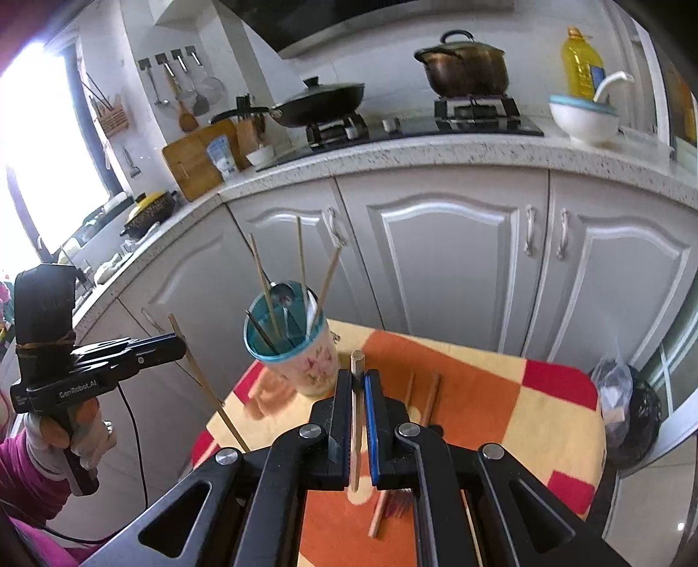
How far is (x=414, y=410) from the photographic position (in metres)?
0.341

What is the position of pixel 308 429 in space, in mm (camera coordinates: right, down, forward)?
(-13, 37, 76)

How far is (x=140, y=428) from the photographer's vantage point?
59.9 centimetres

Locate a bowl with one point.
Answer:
[582,117]

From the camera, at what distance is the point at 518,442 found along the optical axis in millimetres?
257

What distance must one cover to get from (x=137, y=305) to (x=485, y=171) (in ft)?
2.916

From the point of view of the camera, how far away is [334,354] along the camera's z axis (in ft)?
1.289

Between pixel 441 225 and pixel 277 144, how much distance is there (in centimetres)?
93.0

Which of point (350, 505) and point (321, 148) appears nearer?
point (350, 505)

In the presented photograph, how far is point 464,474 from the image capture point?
0.062 meters

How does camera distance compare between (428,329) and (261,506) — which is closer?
(261,506)

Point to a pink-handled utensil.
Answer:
[392,508]

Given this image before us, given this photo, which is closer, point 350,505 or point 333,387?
point 350,505

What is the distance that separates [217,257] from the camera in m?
0.795

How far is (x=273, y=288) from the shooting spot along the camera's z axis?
389 mm

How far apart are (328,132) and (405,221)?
437mm

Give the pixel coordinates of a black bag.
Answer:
[634, 414]

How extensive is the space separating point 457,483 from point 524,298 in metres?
0.608

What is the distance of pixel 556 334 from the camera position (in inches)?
21.31

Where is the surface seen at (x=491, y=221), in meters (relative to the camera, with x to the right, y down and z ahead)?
(0.271, -0.171, 0.450)
